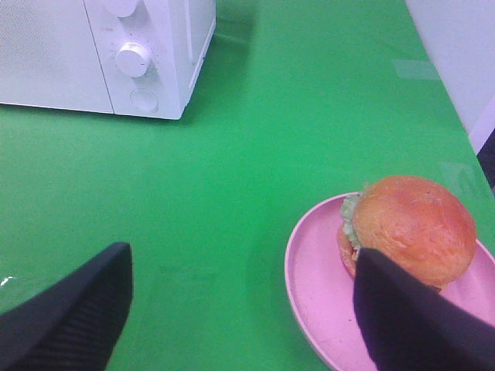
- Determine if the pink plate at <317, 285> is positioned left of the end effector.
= No.
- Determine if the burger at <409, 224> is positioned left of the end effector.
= No.
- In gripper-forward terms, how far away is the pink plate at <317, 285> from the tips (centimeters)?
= 20.4
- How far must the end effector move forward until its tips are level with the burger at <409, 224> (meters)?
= 0.166
